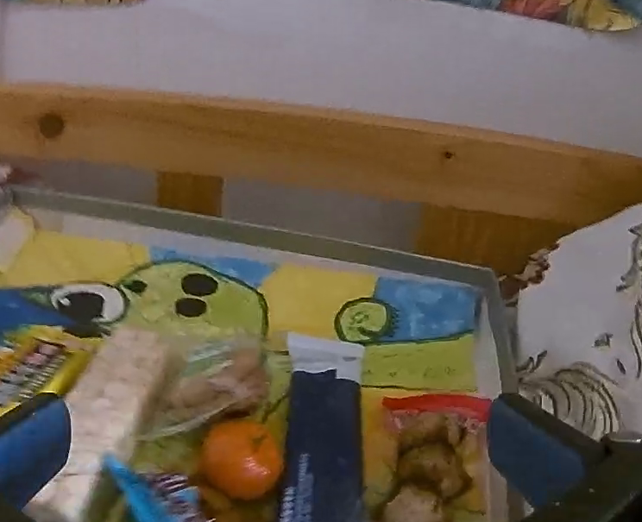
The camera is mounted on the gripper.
What distance separates point x=620, y=390 from the camera? -> 289 mm
What distance separates point x=431, y=425 from the camera? -> 301 mm
What distance separates point x=206, y=208 from the camera? -> 458 mm
